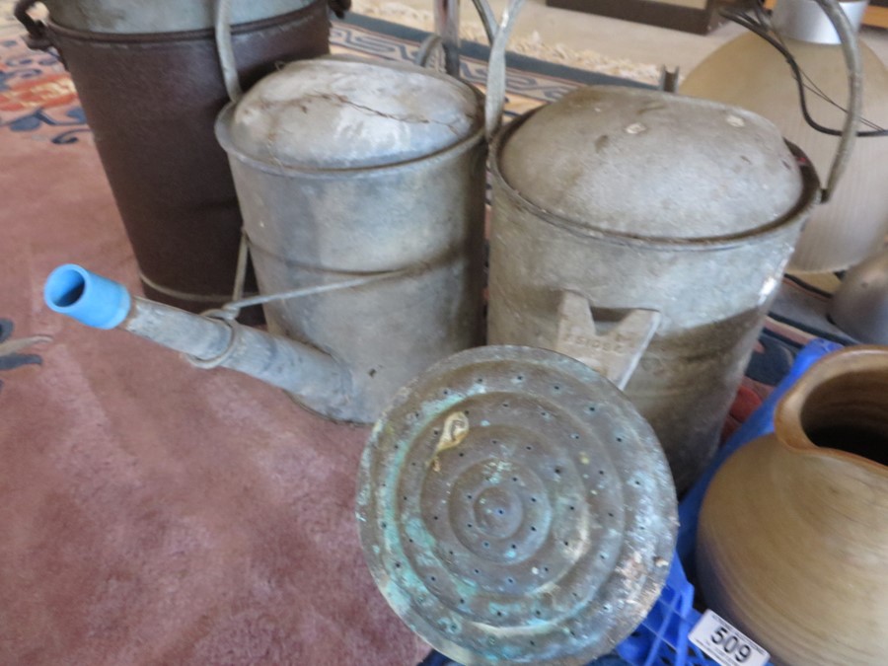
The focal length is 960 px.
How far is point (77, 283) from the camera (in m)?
0.60
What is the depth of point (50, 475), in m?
0.86
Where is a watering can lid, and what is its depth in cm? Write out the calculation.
Location: (651, 163)
Endpoints: (503, 148), (802, 181)
Size in the image = sqrt((802 - 503)^2 + (181 - 148)^2) = 301 px
Real size ≈ 19.7 cm
Distance = focal length * real size / size in the image = 960 * 19.7 / 301 = 62.8 cm
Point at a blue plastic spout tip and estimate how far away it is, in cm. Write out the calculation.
Location: (87, 296)
Endpoints: (46, 281), (128, 313)
Size in the image = sqrt((128 - 46)^2 + (313 - 281)^2) = 88 px
Real size ≈ 5.4 cm
Distance = focal length * real size / size in the image = 960 * 5.4 / 88 = 58.9 cm
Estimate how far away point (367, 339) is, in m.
0.82
